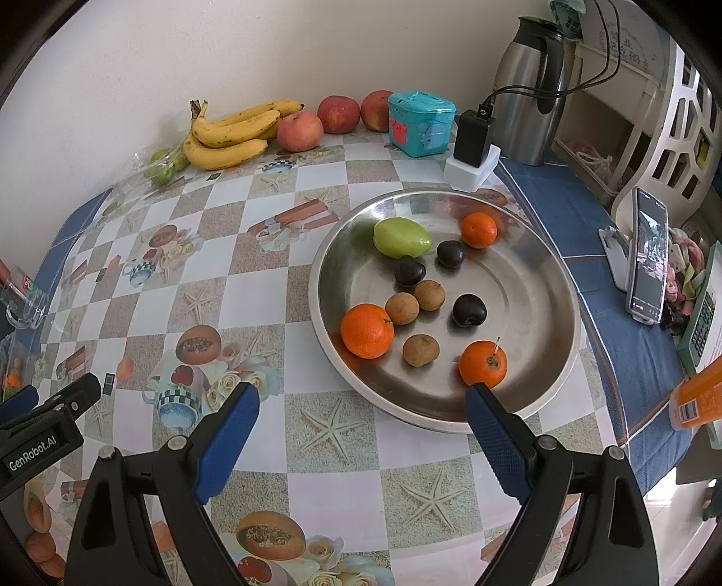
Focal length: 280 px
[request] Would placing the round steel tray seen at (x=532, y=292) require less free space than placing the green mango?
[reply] no
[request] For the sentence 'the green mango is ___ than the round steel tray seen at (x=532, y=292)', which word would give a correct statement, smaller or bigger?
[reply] smaller
